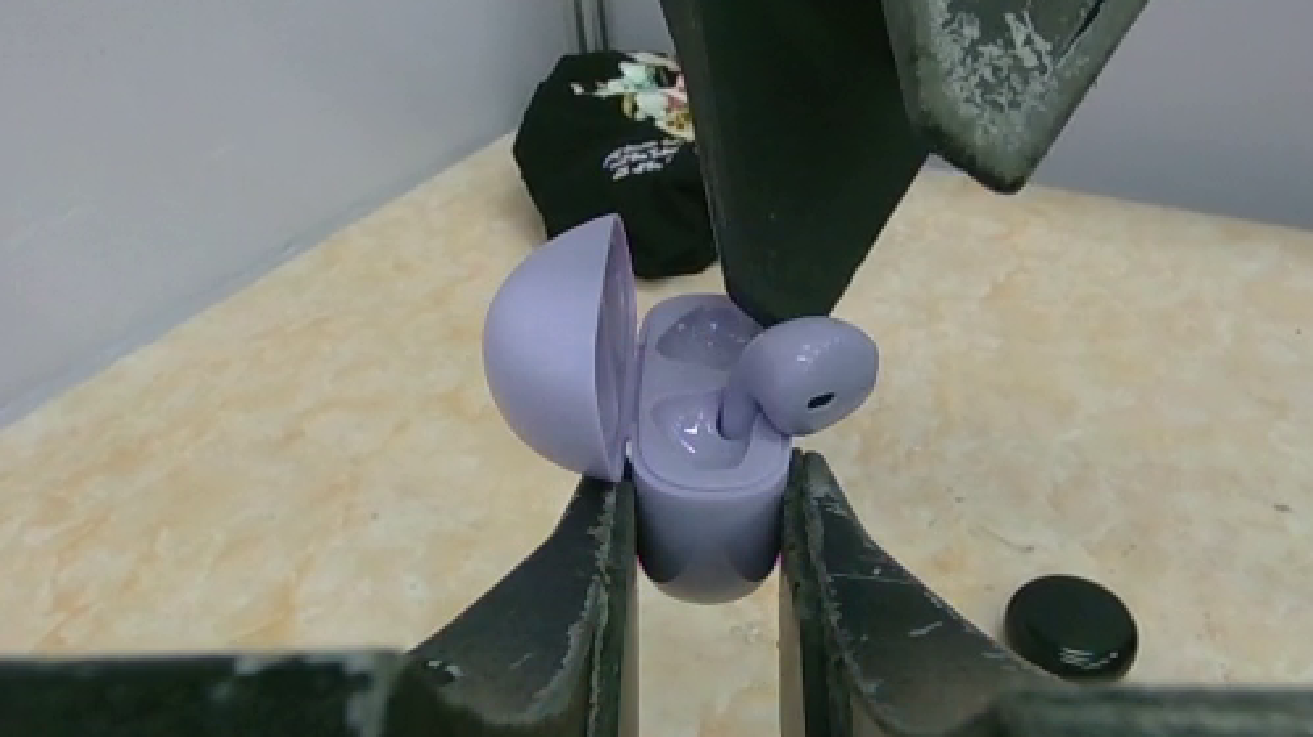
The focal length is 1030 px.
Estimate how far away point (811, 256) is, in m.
0.136
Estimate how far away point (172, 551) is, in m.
0.474
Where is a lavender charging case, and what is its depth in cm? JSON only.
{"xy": [614, 404], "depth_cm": 12.8}
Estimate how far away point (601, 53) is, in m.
0.776
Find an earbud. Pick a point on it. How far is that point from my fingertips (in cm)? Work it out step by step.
Where the fingertips would meet: at (719, 479), depth ≈ 14.9 cm
Earbud: at (801, 372), depth ≈ 12.3 cm
Forward = object depth - fingertip depth = 12.3 - 14.9 = -2.6 cm
Right of the fingertips ≈ 1.0 cm
Down from the fingertips ≈ -1.6 cm
Straight-line distance = sqrt(forward^2 + right^2 + down^2) = sqrt((-2.6)^2 + 1.0^2 + (-1.6)^2) = 3.2 cm
